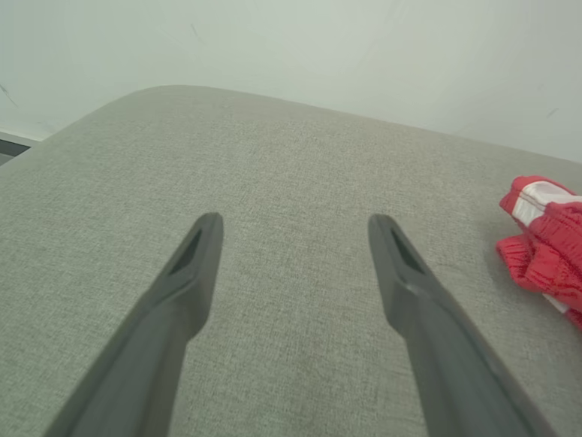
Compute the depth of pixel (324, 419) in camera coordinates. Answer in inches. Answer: Measured from the camera, pixel (324, 419) is 6.5 in away.
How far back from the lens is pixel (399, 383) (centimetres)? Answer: The camera sees pixel (399, 383) at a depth of 17.8 cm.
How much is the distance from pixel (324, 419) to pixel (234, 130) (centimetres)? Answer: A string stretched from pixel (324, 419) to pixel (234, 130) would measure 27.5 cm.
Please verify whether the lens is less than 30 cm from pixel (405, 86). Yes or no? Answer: no
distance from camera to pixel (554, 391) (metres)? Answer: Pixel (554, 391) is at a depth of 0.179 m.
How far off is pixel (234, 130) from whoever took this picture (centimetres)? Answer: Seen from the camera, pixel (234, 130) lies at a depth of 36.1 cm.
